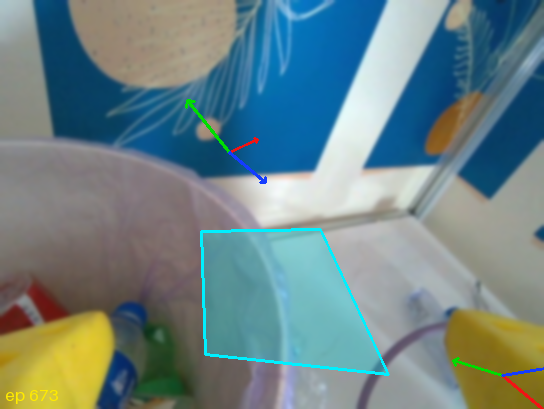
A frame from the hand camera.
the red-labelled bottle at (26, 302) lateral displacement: left 0.18 m
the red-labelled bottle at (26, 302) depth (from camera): 0.24 m
